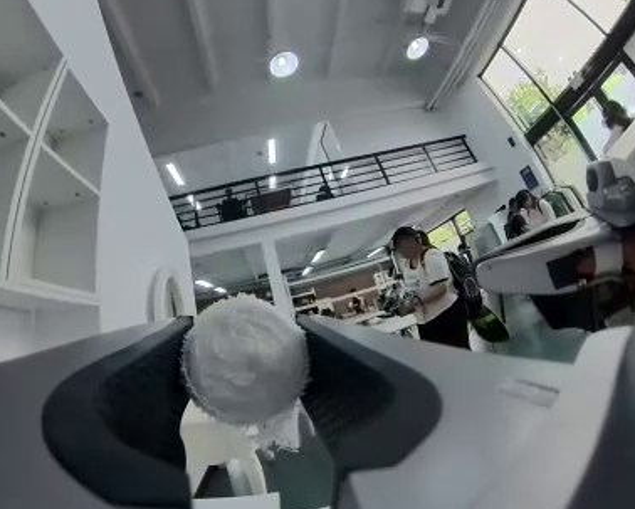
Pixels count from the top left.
Is pixel (409, 76) at less than 10 m from the camera?
=> yes
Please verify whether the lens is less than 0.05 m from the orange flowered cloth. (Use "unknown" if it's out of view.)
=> unknown
Give the pixel coordinates of the small white fuzzy ball. (Use "unknown" if it's out of view.)
=> (241, 358)
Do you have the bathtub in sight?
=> no
